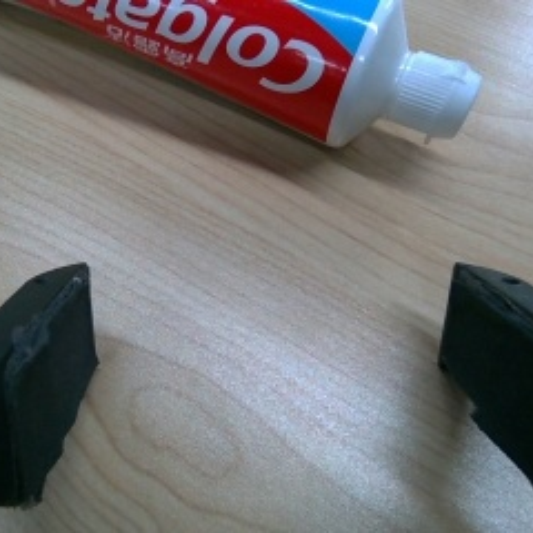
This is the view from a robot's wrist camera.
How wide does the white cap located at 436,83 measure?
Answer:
1.7 cm.
